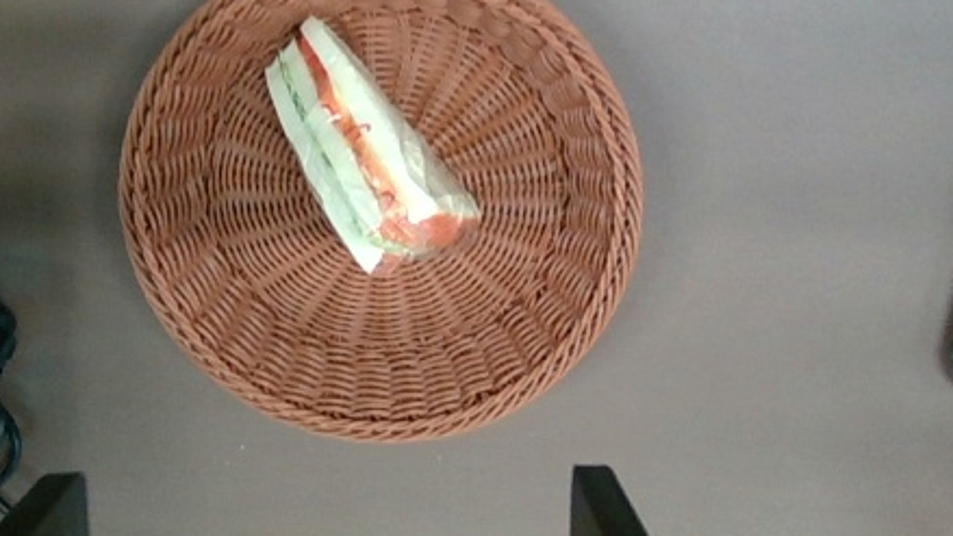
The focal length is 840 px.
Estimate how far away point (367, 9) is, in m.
0.49
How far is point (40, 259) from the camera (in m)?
0.54
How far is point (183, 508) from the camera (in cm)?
59.1
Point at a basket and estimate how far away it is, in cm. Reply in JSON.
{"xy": [426, 350], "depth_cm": 54.1}
